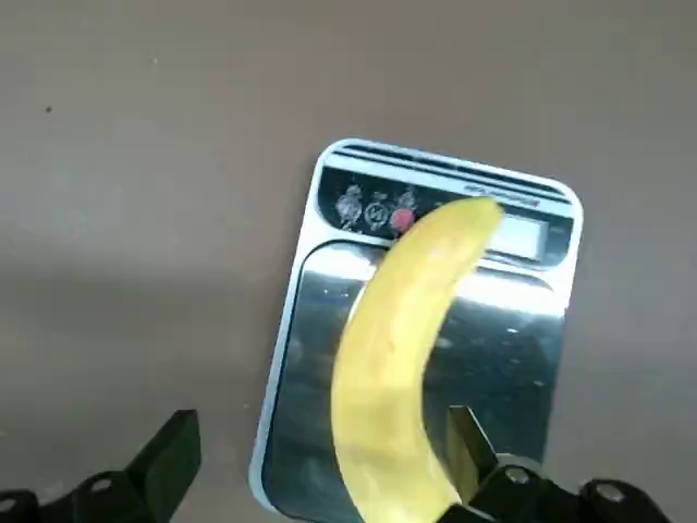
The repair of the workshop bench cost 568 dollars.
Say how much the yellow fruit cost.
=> Can't tell from the photo.
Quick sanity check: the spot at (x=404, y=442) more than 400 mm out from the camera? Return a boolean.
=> false
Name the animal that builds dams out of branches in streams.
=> The beaver.
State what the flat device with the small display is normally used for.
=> Weighing things.
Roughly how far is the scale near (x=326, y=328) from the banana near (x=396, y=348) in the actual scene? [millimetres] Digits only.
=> 48
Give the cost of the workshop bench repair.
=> The workshop bench repair cost 568 dollars.
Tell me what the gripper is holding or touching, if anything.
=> The gripper is open, with its right finger at or very near the banana.
